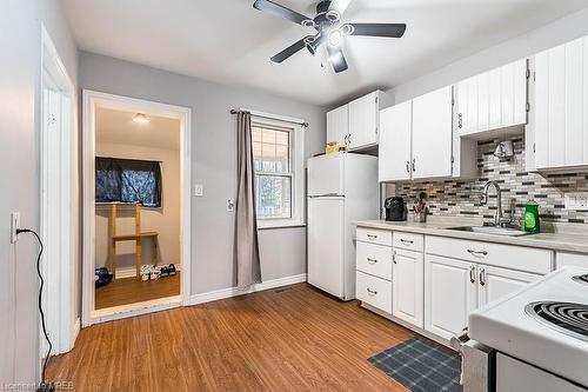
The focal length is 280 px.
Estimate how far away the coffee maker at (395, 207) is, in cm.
296.9
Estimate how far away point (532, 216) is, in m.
2.035
